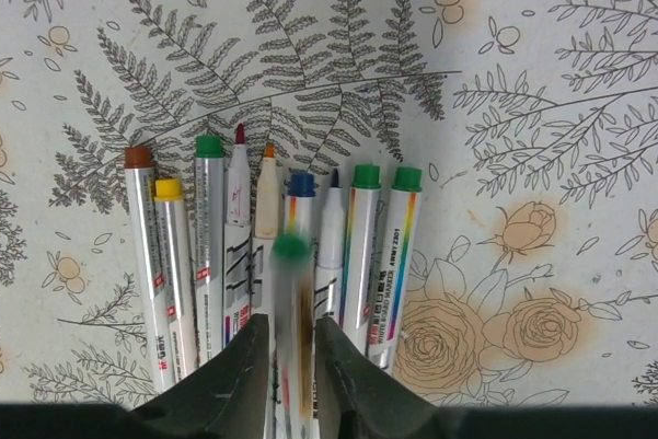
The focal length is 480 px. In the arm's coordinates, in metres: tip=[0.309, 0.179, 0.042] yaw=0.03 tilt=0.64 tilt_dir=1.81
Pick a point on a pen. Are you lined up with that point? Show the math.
Pen: pixel (137, 156)
Spot straight below the gripper: (306, 294)
Error right in the image ~ -0.061 m
Error up in the image ~ 0.052 m
Image right, in the arm's axes = (cos(yaw), sin(yaw)) = (cos(0.03), sin(0.03)) = (1.000, 0.030)
Image up, in the arm's axes = (-sin(yaw), cos(yaw)) = (-0.030, 1.000)
Move = error right * image right + error up * image up = -0.061 * (1.000, 0.030) + 0.052 * (-0.030, 1.000) = (-0.063, 0.050) m
Target = tip + move = (0.309, 0.179) + (-0.063, 0.050) = (0.246, 0.229) m
Distance to move = sqrt((-0.063)**2 + 0.050**2) = 0.080 m
Lined up (within 0.02 m)? 0.080 >= 0.02, so no
